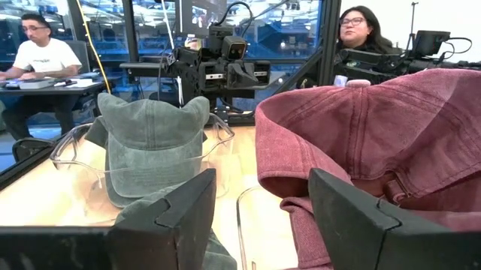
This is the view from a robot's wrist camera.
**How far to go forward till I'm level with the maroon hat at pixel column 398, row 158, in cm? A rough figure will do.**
10

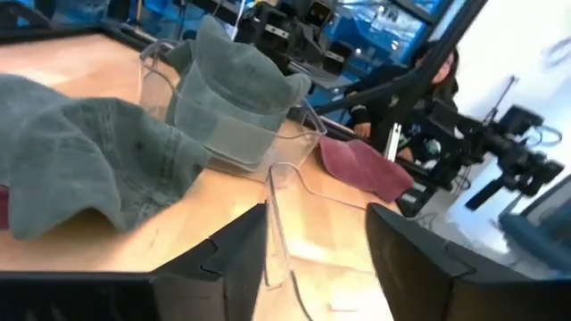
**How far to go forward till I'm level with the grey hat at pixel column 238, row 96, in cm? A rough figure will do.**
31

